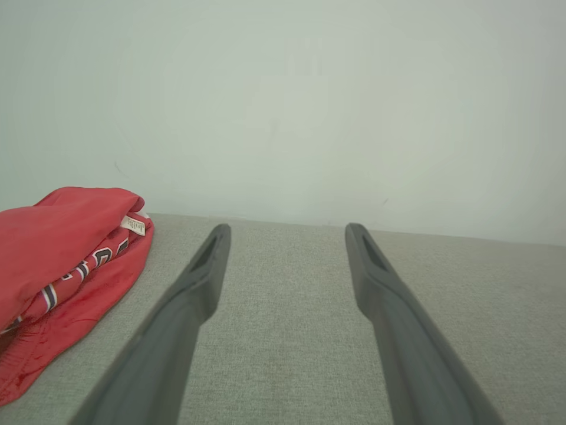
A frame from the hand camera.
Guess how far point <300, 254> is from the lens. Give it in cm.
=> Roughly 39.3 cm from the viewpoint.
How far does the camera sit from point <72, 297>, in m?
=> Roughly 0.262 m from the viewpoint.
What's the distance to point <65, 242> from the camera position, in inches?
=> Maybe 11.0 in.
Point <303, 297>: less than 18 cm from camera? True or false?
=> False
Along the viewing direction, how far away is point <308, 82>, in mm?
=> Approximately 569 mm.
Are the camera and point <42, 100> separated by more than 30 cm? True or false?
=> True
